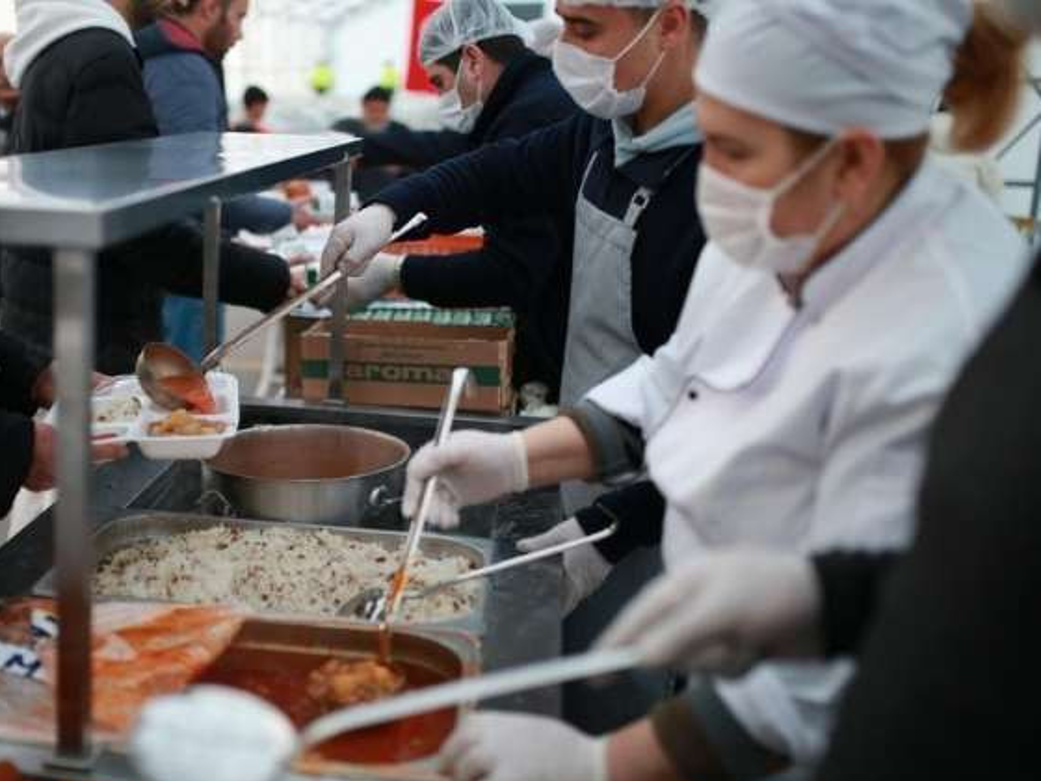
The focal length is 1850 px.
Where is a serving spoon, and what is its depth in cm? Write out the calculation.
Pixel: (186, 369)
Endpoints: (145, 387), (424, 220)
Size in pixels = √((424 - 145)² + (387 - 220)²) = 325 px
True size ≈ 38.4 cm
Distance from the camera = focal length · true size / size in pixels = 1850 · 38.4 / 325 = 218.6 cm
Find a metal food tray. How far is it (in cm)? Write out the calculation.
Pixel: (383, 538)
Endpoints: (49, 571), (484, 564)
Size in pixels = √((484 - 49)² + (571 - 564)²) = 435 px
True size ≈ 48.7 cm
Distance from the camera = focal length · true size / size in pixels = 1850 · 48.7 / 435 = 207.1 cm
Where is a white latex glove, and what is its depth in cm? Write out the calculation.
Pixel: (724, 614)
Endpoints: (597, 640), (820, 597)
Size in pixels = √((820 - 597)² + (640 - 597)²) = 227 px
True size ≈ 17.2 cm
Distance from the camera = focal length · true size / size in pixels = 1850 · 17.2 / 227 = 140.2 cm
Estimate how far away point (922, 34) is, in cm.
151.1
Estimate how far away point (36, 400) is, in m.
2.163
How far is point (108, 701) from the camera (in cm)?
168.1
